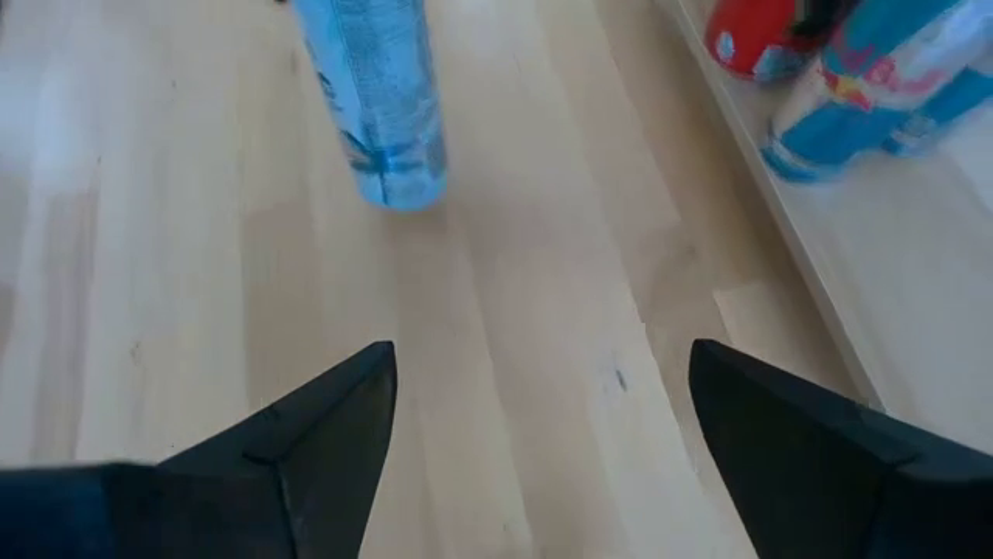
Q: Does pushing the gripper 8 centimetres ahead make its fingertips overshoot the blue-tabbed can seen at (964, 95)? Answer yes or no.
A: no
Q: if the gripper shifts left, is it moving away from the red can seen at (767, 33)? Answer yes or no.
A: yes
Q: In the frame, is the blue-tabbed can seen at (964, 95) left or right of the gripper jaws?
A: right
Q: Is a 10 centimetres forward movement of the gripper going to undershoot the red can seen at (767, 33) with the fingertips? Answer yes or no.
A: yes
